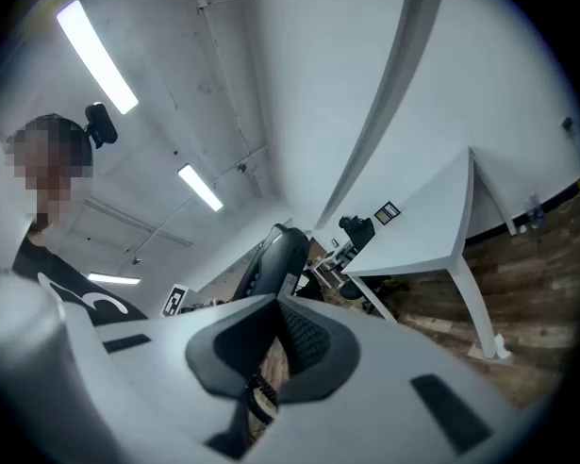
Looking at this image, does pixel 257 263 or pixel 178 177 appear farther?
pixel 178 177

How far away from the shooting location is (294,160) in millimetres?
1974

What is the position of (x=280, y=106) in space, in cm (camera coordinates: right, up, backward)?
(-10.2, 147.4, -133.2)

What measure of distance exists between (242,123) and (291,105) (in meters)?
0.821

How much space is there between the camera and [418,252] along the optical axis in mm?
433

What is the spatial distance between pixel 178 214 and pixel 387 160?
3.266m

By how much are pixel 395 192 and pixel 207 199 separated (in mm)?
2447

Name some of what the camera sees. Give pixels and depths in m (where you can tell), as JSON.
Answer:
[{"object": "coiled cord", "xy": [258, 398]}, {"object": "handset", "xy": [273, 259], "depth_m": 0.164}]

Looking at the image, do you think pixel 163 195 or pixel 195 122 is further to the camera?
pixel 163 195

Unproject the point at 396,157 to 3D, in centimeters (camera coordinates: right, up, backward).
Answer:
(90.8, 62.6, -96.1)

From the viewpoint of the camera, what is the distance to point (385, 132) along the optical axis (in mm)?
889

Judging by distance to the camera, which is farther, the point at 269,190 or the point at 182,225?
the point at 269,190

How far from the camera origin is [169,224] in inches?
90.41

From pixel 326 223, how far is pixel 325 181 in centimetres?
130.3

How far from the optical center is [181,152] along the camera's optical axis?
1.534 metres

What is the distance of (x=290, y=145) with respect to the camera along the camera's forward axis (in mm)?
1792

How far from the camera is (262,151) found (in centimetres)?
231.2

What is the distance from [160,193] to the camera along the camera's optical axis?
1.750 metres
